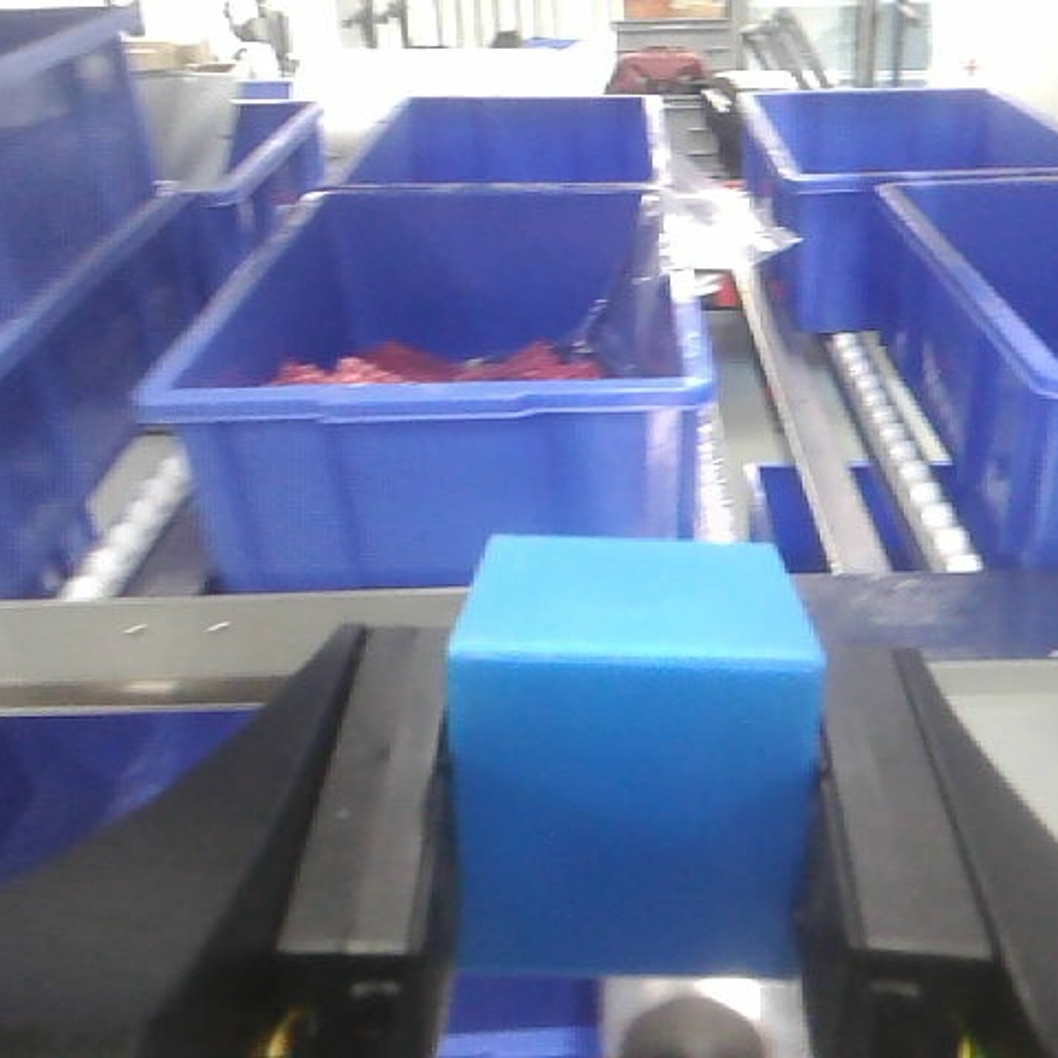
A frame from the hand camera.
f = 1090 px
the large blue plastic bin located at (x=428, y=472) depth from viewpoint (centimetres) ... 68.4
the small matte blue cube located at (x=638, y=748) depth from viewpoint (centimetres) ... 9.9
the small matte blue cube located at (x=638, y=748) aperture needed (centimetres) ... 3.3
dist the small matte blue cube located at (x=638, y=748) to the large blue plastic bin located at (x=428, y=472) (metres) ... 0.596
